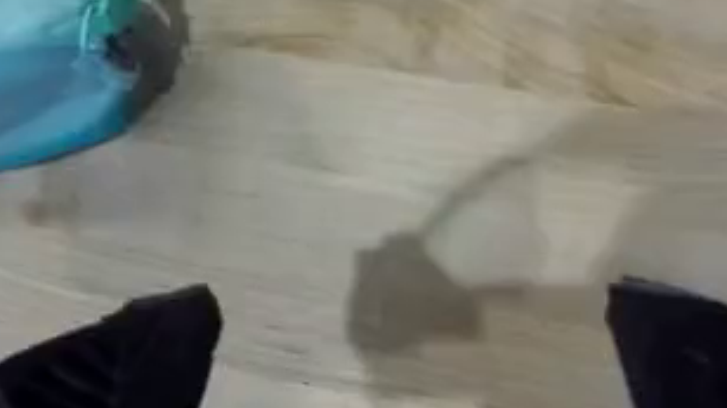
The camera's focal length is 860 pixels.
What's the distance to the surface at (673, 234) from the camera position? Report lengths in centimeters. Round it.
approx. 34 cm
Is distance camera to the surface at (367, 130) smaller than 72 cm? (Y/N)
Y
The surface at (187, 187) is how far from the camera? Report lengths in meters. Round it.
approx. 0.38 m
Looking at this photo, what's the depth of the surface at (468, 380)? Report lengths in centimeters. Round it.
approx. 35 cm
